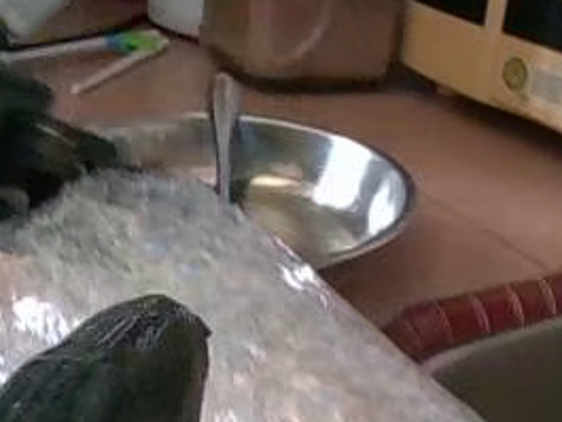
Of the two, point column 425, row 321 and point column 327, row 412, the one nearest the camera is point column 327, row 412.
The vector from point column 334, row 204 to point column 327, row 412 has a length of 18.6cm.
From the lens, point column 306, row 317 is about 22.3cm away.
